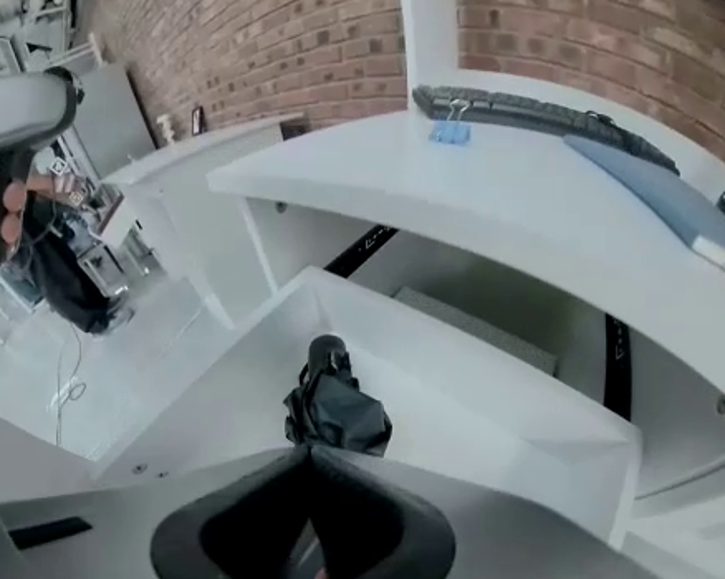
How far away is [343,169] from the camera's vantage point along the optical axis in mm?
138

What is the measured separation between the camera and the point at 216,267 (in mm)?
745

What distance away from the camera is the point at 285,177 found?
0.136 m

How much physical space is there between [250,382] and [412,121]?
33.8cm

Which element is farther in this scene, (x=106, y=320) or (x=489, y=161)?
(x=106, y=320)

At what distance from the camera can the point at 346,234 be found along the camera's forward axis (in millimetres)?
336

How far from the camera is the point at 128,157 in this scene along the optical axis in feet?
4.243

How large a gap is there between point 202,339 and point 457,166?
3.575 ft

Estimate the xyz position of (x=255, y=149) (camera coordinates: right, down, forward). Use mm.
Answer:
(-323, -463, 723)

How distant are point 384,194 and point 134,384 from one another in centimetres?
117.6

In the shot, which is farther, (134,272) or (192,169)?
(134,272)

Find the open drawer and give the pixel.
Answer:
(515, 406)

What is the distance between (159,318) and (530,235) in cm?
144.8

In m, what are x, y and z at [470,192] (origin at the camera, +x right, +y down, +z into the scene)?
(0.049, -0.044, 0.111)

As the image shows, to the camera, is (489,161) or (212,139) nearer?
(489,161)

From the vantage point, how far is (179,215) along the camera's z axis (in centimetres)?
58.8

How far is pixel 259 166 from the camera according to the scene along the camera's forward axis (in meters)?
0.163

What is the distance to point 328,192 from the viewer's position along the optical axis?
0.125 m
